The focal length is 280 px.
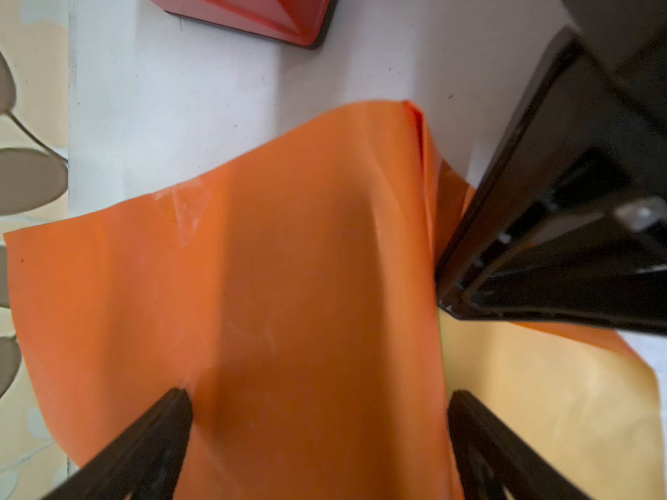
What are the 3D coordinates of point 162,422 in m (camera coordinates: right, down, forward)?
(-0.048, 0.045, 0.076)

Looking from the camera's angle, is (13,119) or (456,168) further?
(13,119)

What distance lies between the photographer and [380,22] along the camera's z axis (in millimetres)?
139

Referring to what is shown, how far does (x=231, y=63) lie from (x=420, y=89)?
13.4 centimetres

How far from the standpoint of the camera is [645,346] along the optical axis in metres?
0.10

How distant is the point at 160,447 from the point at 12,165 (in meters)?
0.43

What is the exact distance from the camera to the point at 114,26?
0.26 m

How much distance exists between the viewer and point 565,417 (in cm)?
11.0

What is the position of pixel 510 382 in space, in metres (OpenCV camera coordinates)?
(0.072, 0.051, 0.118)

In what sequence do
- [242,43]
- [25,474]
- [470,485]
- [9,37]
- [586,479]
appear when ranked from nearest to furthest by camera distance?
[470,485] < [586,479] < [242,43] < [9,37] < [25,474]

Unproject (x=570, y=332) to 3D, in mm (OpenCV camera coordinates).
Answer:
(88, 29, 108)

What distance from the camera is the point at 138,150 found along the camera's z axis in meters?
0.25

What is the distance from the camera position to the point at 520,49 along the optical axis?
11.3 centimetres

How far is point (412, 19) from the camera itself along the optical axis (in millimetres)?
131

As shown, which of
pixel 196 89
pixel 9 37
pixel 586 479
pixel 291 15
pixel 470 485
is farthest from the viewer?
pixel 9 37

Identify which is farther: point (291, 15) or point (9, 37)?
point (9, 37)

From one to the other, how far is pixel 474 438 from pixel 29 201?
494 mm

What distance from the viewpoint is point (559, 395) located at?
111mm

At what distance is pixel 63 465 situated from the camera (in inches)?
16.07

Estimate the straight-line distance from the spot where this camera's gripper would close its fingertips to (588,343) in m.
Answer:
0.10

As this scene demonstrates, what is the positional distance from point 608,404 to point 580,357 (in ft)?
0.05

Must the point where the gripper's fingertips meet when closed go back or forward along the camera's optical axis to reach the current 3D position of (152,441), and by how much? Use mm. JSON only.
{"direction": "back", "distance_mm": 22}

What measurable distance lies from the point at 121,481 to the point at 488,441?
0.09 metres

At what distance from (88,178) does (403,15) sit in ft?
1.19

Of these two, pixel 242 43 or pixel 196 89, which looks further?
pixel 196 89

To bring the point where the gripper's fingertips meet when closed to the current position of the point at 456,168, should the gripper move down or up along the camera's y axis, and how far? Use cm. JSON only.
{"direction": "up", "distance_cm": 8.4}

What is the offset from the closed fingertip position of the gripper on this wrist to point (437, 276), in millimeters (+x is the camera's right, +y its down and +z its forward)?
(43, -42, 9)
